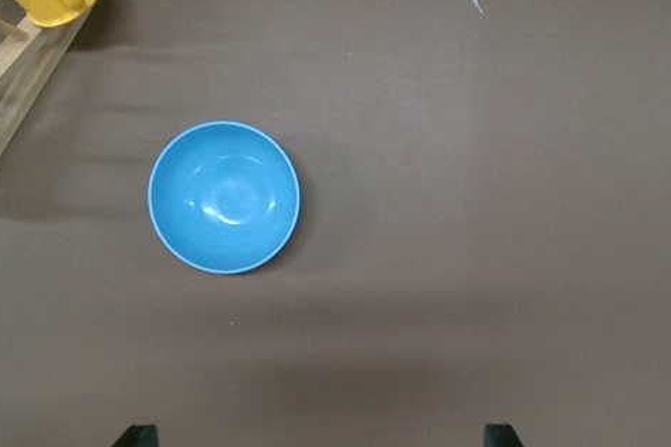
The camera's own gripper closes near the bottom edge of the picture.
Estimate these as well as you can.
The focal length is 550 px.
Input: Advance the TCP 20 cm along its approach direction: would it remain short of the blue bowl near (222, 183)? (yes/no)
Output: Yes
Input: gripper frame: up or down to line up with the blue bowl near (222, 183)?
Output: up
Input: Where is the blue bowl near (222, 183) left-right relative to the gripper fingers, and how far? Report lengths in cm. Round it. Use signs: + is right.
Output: -12
